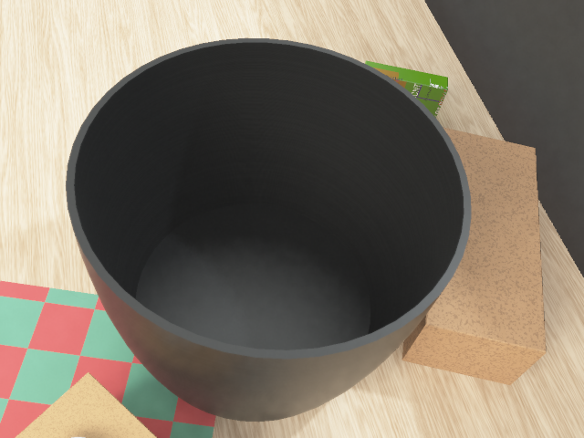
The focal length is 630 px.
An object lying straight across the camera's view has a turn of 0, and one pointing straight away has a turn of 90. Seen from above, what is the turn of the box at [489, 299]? about 79°
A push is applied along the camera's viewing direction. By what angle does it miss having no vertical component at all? about 54°
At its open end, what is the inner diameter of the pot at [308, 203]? about 24.1 centimeters
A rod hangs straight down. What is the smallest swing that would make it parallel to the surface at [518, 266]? about 90°
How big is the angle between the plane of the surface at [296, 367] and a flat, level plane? about 89°
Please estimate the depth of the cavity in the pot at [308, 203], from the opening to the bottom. about 17.1 centimeters
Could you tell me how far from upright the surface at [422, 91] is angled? about 0°
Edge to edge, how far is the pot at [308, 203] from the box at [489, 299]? about 1.3 centimeters
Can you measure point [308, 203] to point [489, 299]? about 18.1 centimeters
